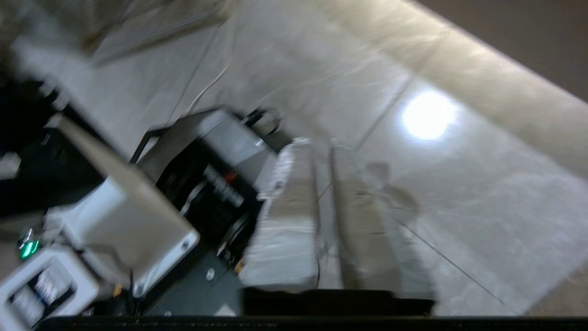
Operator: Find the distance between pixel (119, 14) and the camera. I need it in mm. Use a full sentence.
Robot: Relative to the camera, pixel (119, 14) sits at a depth of 957 mm.
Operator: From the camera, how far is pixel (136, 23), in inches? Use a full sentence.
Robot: Pixel (136, 23) appears at a camera distance of 37.2 in.
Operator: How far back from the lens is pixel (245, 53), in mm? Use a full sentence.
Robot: From the lens, pixel (245, 53) is about 866 mm away.
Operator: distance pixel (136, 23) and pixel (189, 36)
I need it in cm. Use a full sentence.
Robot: The vector from pixel (136, 23) to pixel (189, 36) has a length of 19.4 cm.
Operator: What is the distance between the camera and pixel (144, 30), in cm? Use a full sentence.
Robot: From where the picture was taken, pixel (144, 30) is about 94.4 cm away.
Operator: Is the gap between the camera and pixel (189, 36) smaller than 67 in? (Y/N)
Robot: Y
